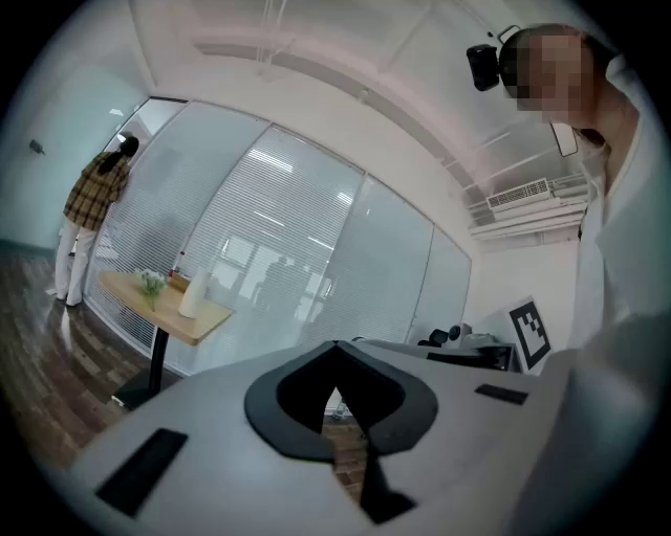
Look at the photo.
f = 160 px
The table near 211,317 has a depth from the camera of 67.8 centimetres.
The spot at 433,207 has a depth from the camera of 176.2 centimetres.
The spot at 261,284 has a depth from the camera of 107.6 centimetres.
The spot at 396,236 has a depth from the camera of 150.6 centimetres.
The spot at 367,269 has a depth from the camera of 136.3 centimetres.
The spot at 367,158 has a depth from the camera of 145.3 centimetres.
